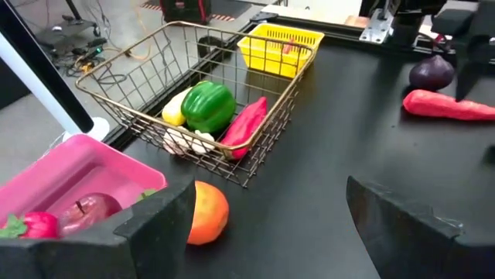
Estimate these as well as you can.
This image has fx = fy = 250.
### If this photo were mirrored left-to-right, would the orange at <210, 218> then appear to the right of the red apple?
No.

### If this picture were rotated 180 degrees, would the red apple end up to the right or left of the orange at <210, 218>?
Right.

